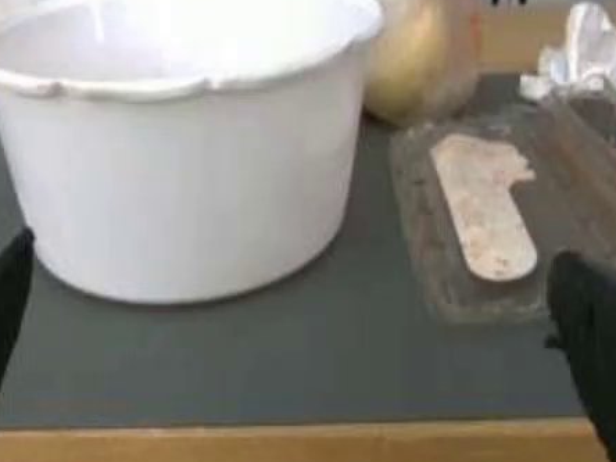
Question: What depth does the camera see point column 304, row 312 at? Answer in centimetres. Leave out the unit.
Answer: 33.5

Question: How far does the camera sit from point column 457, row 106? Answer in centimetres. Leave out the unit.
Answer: 53.5

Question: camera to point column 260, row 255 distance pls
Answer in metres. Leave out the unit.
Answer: 0.329

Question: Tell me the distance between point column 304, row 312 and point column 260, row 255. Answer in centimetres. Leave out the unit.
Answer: 3.1

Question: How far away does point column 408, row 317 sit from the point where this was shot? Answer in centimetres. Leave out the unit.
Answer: 33.5

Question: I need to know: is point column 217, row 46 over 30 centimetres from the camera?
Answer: Yes.

